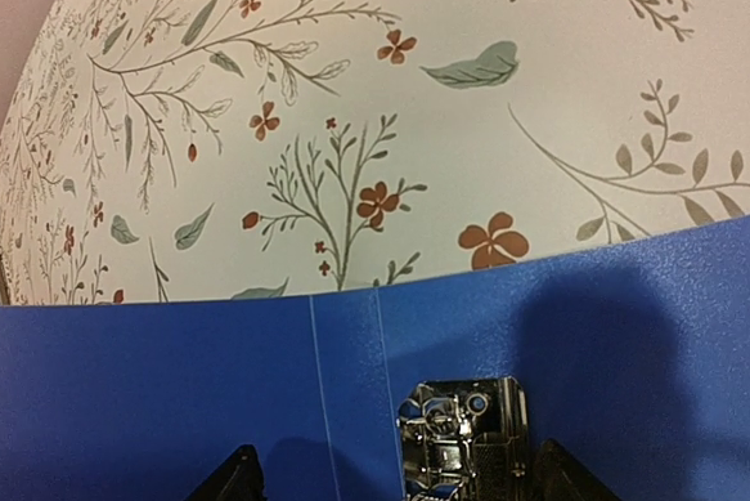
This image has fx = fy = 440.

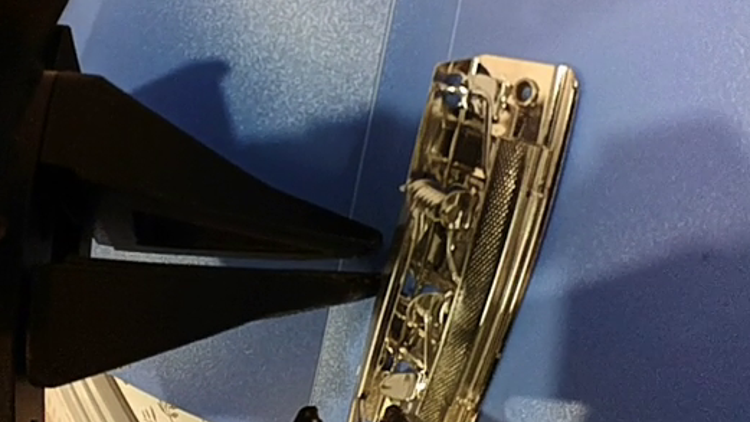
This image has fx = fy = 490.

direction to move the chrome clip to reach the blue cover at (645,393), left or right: right
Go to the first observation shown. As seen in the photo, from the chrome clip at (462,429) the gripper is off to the left.
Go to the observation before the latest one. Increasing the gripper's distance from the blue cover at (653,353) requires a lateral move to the left.
